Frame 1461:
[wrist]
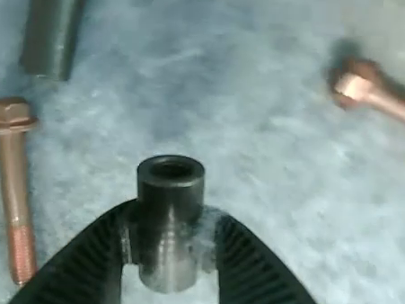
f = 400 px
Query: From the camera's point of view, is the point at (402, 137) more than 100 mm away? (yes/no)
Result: yes
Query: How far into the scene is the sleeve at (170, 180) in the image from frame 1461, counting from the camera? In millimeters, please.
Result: 106 mm
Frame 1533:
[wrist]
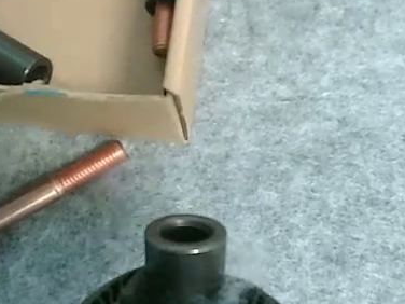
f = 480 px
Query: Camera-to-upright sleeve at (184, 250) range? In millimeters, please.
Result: 100 mm
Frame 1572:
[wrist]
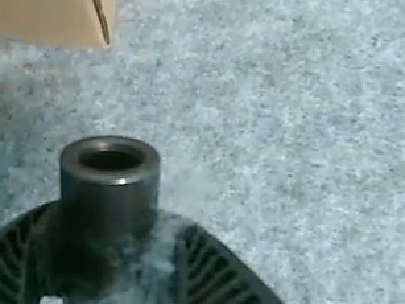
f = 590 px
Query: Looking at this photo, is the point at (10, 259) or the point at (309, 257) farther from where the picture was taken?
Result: the point at (309, 257)
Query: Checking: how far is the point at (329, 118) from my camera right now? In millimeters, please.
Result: 191 mm
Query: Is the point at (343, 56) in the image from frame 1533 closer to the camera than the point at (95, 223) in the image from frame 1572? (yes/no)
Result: no
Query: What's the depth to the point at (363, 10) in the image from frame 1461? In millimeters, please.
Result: 156 mm
